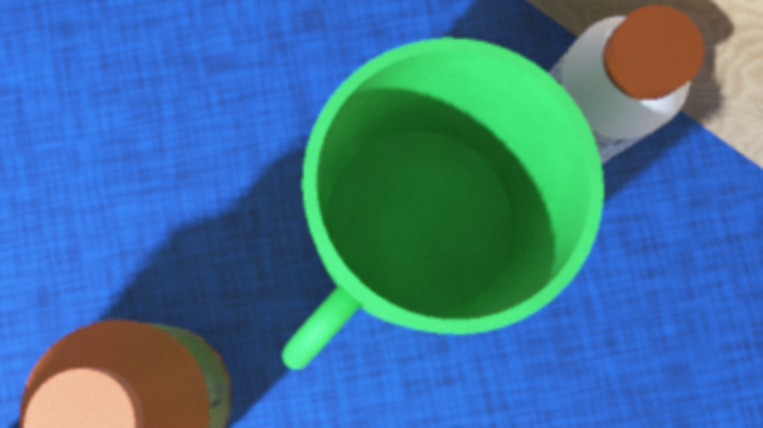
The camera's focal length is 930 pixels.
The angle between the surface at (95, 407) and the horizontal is 0 deg.
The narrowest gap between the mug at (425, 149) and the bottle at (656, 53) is 16 mm.
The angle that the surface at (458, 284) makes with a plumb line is 90 deg.
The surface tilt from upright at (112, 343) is 31 deg.
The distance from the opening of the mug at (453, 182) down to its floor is 99 mm.
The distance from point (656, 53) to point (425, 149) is 115 mm.
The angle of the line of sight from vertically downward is 9 deg.
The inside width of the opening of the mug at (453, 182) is 87 mm.
